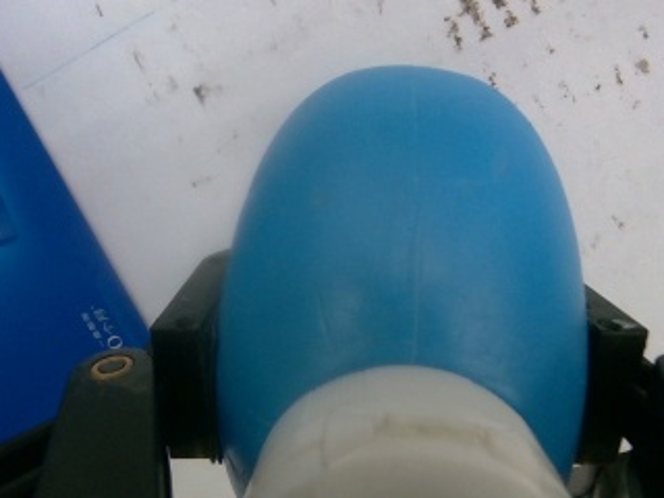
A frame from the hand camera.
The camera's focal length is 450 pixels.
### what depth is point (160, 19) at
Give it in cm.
20.2 cm

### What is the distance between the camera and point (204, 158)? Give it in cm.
21.7 cm

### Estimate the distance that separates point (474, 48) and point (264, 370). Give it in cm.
18.1 cm

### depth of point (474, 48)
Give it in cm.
19.7 cm

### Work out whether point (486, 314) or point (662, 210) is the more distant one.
Point (662, 210)

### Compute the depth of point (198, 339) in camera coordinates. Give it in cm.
7.3 cm

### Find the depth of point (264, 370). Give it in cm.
7.0 cm

